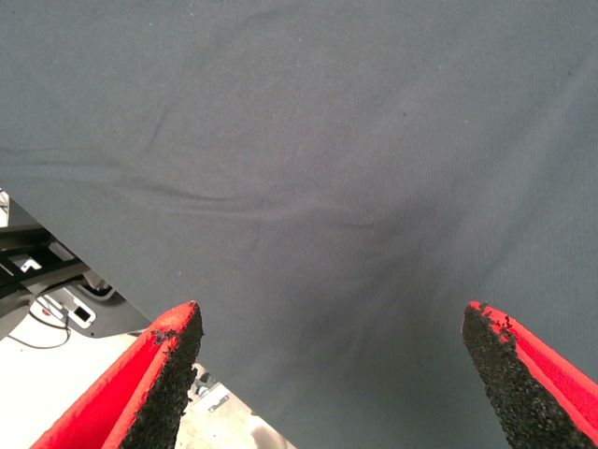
**Who is nearer to the camera, the spot at pixel (200,419) or the spot at pixel (530,22)?**
the spot at pixel (530,22)

**What's the camera depth reading for the spot at pixel (377,381) in inches?**
8.5 inches

**Along the camera's viewing axis, how much farther is the spot at pixel (52,354) than the spot at pixel (7,306) in inches?**
37.3 inches

